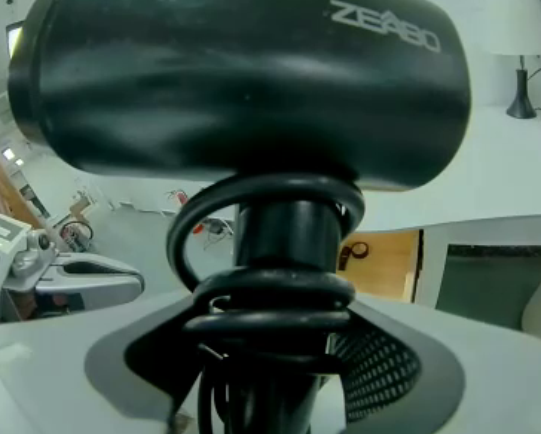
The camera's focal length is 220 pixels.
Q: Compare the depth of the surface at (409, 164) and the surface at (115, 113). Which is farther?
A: surface at (409, 164)
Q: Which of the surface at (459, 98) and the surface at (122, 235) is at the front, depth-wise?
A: surface at (459, 98)
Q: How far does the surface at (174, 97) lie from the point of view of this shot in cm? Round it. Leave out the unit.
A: 6
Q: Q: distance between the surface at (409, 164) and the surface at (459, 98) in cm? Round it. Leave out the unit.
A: 4
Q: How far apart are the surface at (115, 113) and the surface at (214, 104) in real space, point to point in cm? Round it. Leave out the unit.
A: 4
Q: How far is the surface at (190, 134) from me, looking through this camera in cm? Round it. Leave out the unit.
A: 7
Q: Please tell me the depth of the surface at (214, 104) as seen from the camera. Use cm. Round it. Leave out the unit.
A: 6
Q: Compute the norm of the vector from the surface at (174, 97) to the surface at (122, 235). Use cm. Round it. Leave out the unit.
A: 345
